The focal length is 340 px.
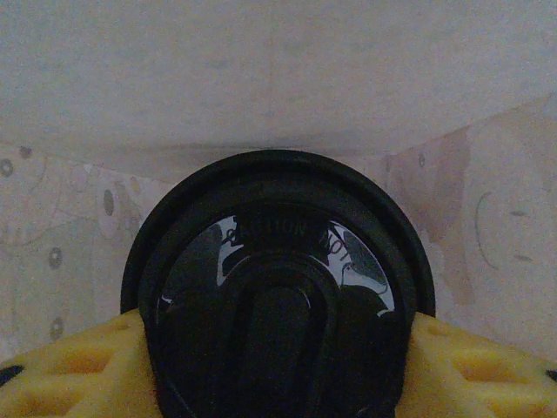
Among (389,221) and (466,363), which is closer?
(466,363)

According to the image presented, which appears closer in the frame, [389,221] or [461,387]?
[461,387]

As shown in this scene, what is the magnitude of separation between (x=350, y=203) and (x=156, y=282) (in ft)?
0.161

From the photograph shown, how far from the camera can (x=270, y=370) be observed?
7.7 centimetres

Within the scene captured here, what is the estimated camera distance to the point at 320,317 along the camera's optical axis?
0.077 m

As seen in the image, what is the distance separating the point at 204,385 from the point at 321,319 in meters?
0.030

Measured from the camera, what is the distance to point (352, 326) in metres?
0.081

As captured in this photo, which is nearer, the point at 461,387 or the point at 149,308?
the point at 461,387

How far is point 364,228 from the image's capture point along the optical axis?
80mm

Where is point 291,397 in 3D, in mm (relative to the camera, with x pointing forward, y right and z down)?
(77, 3, 43)

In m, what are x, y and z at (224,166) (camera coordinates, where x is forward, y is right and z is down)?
(0.086, -0.013, -0.011)

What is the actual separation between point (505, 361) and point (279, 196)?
0.184 feet

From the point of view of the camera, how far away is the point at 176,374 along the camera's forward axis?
2.75 inches

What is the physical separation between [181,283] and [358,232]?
4.3 centimetres

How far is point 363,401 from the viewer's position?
0.081 m

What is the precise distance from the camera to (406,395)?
2.38 inches

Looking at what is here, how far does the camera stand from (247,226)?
0.079m

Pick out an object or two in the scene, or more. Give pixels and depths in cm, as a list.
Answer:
- takeout coffee (277, 252): 7.9 cm
